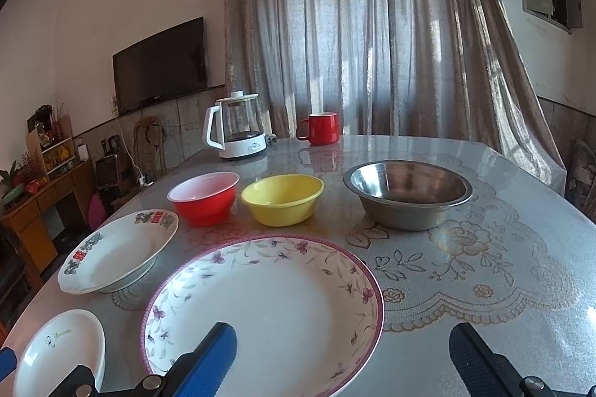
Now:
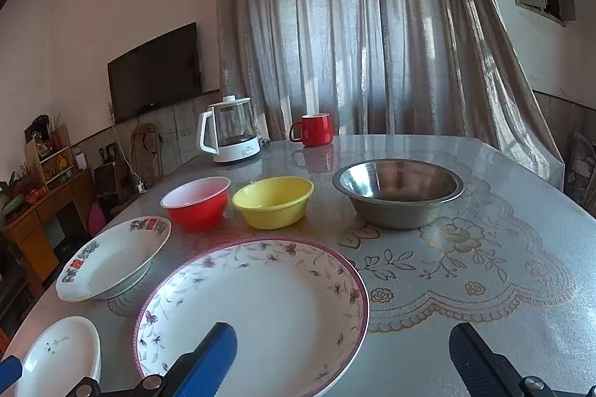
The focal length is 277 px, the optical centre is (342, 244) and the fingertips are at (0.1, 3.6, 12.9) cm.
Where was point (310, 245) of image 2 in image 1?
[321, 243]
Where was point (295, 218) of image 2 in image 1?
[305, 216]
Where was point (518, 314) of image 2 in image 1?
[524, 317]
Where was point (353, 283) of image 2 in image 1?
[366, 282]
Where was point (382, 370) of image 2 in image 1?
[395, 369]
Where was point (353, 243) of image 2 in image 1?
[363, 242]
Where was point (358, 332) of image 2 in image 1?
[374, 332]
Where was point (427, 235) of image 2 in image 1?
[436, 237]
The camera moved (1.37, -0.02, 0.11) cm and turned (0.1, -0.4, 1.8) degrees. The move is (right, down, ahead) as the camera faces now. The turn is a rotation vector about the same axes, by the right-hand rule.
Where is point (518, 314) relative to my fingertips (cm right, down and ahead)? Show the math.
In image 1: (524, 317)
Lens distortion: too large to triangulate
Depth by eye ≈ 21.1 cm
Right of the camera ≈ 16.1 cm
Down from the camera ≈ 6.4 cm
Offset = (right, down, depth) - fingertips = (16.1, 6.4, 21.1) - (0.1, 3.6, 12.9) = (16.0, 2.8, 8.2) cm
Between the fingers? no
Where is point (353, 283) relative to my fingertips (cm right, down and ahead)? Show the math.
In image 1: (366, 282)
Lens distortion: small
Without the rotation = (366, 282) rotated by (-0.1, 0.4, -1.8) degrees = (369, 282)
Parallax in x = 369 - 353 = 16 px
Pixels from centre = 369 - 342 = 27 px
Depth = (focal length × move right - pixels from centre × move ahead) / parallax = (277 × 1.37 - 27 × 0.11) / 16 = (379.49 - 2.97) / 16 = 376.52 / 16 = 23.5 cm
Right of the camera = (x - centre x) × depth / focal length = (353 - 342) × 23.5 / 277 = 0.9 cm
Down from the camera = (y - centre y) × depth / focal length = (283 - 244) × 23.5 / 277 = 3.3 cm
Offset = (right, down, depth) - fingertips = (0.9, 3.3, 23.5) - (0.1, 3.6, 12.9) = (0.8, -0.3, 10.6) cm
Between the fingers? no
